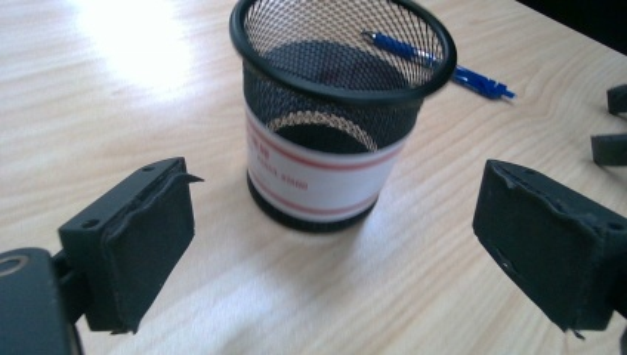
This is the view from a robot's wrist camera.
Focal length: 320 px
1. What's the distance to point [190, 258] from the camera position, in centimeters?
16.4
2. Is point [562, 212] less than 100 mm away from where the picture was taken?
Yes.
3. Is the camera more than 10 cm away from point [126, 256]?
No.
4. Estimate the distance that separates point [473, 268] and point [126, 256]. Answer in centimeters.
17.4
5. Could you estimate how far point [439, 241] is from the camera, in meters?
0.186
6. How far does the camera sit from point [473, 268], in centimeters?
17.9
